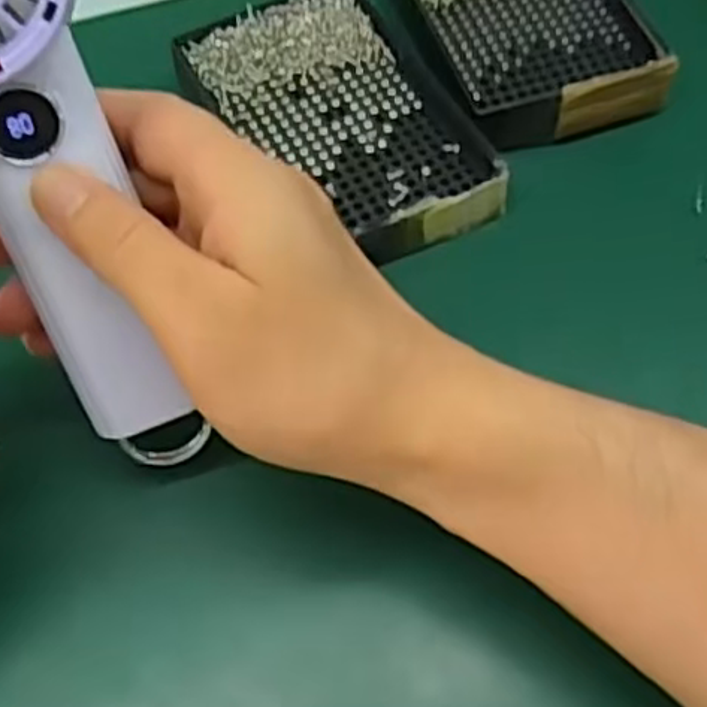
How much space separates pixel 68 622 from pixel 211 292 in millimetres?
138

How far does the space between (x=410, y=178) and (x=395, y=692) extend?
19.2 centimetres

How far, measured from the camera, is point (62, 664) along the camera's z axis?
299mm

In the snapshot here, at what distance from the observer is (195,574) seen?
30.5 cm

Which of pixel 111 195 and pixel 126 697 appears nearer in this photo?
pixel 111 195

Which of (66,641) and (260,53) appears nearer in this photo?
(66,641)

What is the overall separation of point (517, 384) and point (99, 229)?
11.8cm

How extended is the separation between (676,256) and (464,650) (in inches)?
6.87

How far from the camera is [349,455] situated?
24.4 cm

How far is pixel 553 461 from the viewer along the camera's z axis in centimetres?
23.8

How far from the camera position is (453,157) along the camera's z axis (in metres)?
0.378

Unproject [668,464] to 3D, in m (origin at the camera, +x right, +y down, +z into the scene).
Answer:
(0.079, 0.028, 0.238)

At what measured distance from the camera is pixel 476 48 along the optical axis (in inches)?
16.08

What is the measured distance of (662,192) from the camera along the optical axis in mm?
381

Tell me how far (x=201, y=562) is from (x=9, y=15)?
0.174m

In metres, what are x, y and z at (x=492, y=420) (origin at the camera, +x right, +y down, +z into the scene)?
(0.035, 0.017, 0.240)

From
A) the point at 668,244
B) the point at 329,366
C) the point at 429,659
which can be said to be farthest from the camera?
the point at 668,244

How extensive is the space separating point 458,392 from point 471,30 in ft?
0.759

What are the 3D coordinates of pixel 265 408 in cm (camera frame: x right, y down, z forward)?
(-2.2, 1.4, 23.7)

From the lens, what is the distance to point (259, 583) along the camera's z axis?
299mm

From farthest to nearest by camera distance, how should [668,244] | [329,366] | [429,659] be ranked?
[668,244], [429,659], [329,366]

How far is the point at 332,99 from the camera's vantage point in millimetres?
396
